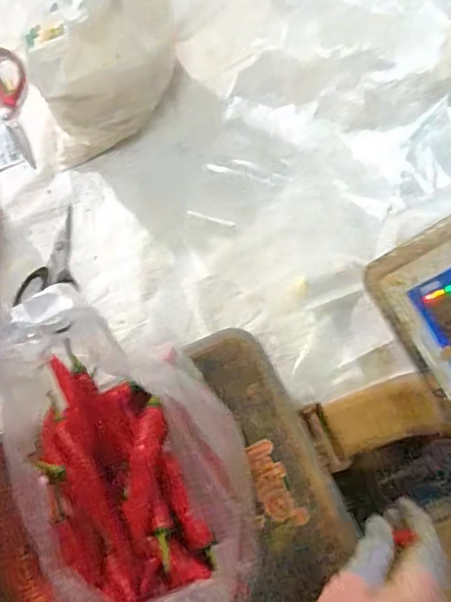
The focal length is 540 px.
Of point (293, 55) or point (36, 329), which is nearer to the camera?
point (36, 329)

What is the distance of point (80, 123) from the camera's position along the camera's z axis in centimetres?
62.7

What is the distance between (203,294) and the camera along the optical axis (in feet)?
2.221

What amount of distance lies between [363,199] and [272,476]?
1.239 feet

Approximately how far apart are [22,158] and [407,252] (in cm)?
52.5

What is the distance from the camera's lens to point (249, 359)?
565 mm

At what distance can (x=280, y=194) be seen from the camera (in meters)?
0.726

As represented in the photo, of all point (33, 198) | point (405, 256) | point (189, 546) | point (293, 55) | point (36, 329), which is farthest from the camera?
point (293, 55)

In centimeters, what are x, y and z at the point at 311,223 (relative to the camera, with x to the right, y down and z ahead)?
(10.4, -10.0, 71.8)

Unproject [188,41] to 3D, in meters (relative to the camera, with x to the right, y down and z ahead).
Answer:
(-0.058, -0.366, 0.758)

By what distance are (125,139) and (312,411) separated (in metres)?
0.414

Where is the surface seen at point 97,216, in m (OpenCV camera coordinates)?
(-0.170, -0.110, 0.681)

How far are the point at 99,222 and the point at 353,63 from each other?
370mm

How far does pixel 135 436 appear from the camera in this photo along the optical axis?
44.4 cm

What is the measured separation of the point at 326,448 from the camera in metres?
0.589

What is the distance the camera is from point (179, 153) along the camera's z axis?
717 mm

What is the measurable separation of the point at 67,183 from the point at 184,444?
404mm

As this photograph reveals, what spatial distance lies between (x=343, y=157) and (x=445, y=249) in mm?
423

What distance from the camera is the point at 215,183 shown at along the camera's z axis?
0.721 m

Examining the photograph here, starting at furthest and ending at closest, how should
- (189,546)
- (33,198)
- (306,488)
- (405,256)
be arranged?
1. (33,198)
2. (306,488)
3. (189,546)
4. (405,256)

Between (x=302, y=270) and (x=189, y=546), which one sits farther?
(x=302, y=270)

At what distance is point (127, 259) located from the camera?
2.209 ft
